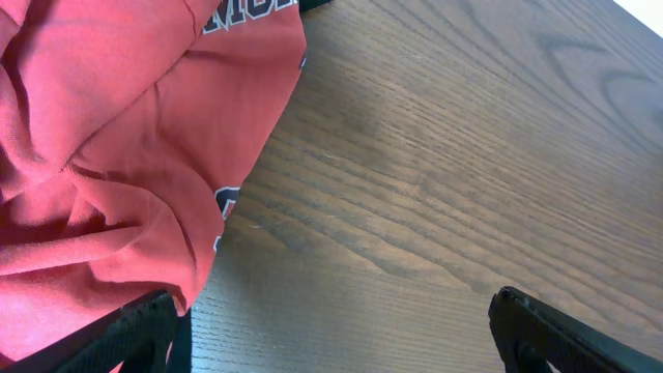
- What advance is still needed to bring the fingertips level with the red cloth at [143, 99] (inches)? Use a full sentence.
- The approach-axis offset between the TCP and the red cloth is 3.5 in.
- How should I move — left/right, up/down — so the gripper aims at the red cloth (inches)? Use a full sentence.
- In the wrist camera view, aligning the jaws with the red cloth takes a move of 3.5 in left and 1.6 in up.
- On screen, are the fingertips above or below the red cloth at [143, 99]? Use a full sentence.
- The fingertips appear below the red cloth at [143, 99] in the camera image.
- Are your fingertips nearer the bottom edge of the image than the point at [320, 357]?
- No.
